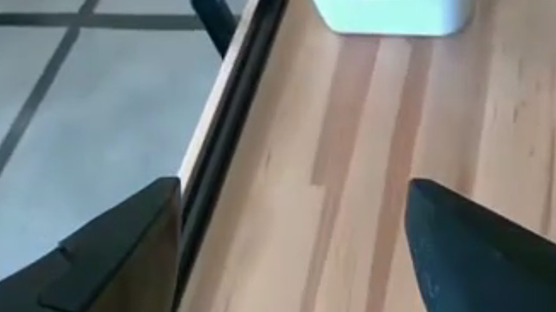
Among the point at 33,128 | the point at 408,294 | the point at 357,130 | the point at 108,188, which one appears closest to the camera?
the point at 408,294

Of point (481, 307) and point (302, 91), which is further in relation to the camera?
point (302, 91)

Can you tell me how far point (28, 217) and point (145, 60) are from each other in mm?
643

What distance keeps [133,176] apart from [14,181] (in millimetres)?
473

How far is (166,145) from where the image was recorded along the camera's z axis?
1.666 meters

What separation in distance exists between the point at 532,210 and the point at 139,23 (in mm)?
1875

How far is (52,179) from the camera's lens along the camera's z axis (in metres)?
1.750

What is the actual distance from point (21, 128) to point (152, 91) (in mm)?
527

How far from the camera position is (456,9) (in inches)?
16.63

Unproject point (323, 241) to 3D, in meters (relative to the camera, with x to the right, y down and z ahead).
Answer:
(0.031, 0.059, 0.397)

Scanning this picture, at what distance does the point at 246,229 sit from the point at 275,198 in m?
0.032

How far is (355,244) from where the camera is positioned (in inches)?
15.26

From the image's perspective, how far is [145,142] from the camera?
1.700m

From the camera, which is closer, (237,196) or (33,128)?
(237,196)

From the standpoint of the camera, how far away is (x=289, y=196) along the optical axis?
422mm

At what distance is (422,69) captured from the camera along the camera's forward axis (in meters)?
0.441

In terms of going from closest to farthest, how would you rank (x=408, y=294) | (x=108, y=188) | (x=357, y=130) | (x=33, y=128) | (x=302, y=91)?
(x=408, y=294)
(x=357, y=130)
(x=302, y=91)
(x=108, y=188)
(x=33, y=128)

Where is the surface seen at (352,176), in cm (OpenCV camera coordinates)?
(5.4, 1.4, 41.3)

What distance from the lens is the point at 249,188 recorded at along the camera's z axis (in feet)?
1.432

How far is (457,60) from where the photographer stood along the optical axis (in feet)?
1.425

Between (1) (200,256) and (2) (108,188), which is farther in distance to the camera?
(2) (108,188)

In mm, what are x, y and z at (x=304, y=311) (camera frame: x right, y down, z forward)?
(17, 102, 376)

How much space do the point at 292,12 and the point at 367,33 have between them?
0.083 m
